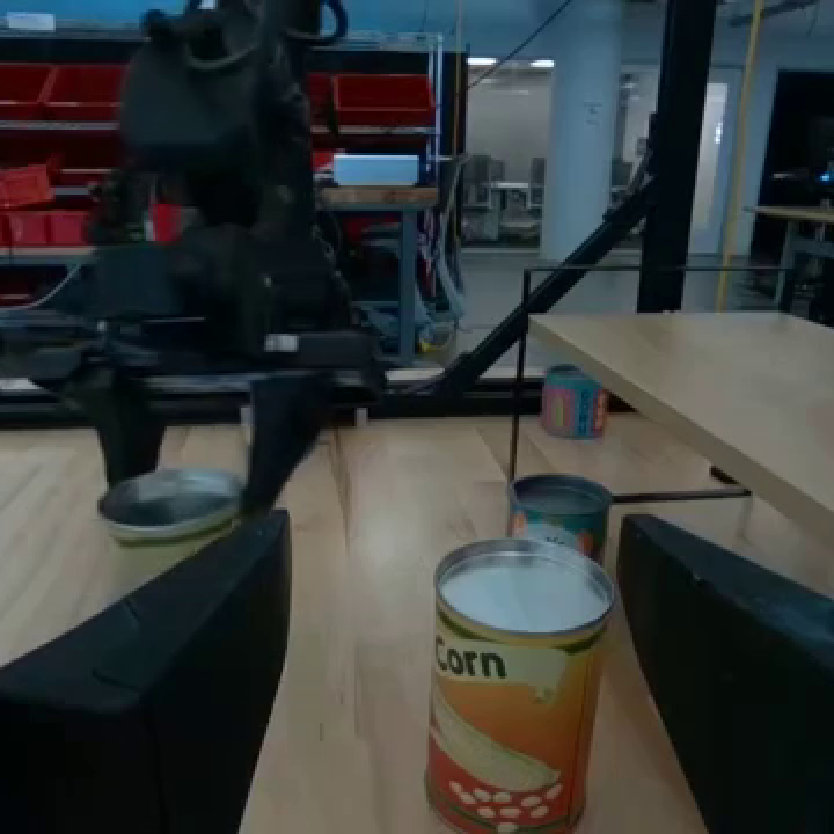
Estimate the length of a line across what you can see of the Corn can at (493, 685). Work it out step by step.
True span ≈ 6.3 cm
Opposite edges: (432, 683), (599, 689)
Span in the image = √((599 - 432)² + (689 - 683)²) = 167 px
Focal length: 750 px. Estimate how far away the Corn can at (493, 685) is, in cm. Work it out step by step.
Depth = focal length · true span / span in the image = 750 · 6.3 / 167 = 28.3 cm
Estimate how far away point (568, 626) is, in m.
0.264
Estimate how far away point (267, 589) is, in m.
0.089
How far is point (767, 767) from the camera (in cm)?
7.3
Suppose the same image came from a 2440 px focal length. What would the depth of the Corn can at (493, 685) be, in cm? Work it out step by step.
Depth = focal length · true span / span in the image = 2440 · 6.3 / 167 = 92.0 cm
